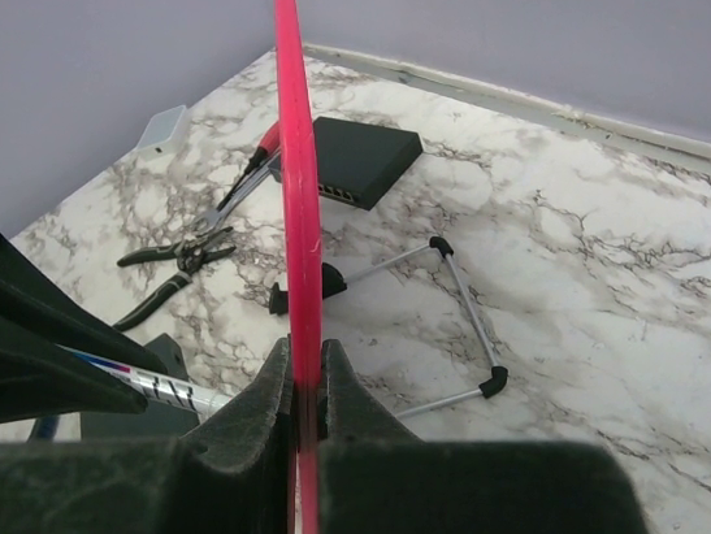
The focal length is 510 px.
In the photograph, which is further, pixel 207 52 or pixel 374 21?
pixel 207 52

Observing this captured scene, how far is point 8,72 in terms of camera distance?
74.2 cm

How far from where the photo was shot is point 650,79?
467mm

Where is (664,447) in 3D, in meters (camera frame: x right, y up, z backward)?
(0.184, -0.107, -0.303)

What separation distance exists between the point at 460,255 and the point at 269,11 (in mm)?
710

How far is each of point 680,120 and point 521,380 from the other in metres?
0.29

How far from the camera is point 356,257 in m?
0.50

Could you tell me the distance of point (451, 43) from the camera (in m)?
0.63

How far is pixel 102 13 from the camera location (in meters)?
0.78

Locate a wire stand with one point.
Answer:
[463,294]

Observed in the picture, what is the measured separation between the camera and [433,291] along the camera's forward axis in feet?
1.44

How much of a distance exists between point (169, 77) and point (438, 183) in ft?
1.95

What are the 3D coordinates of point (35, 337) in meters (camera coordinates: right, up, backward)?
(-0.116, -0.025, -0.178)

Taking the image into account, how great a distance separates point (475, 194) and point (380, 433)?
0.44 meters

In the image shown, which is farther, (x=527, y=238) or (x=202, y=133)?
(x=202, y=133)

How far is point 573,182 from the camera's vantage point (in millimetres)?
466

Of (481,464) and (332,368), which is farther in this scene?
(332,368)

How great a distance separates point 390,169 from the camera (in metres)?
0.54
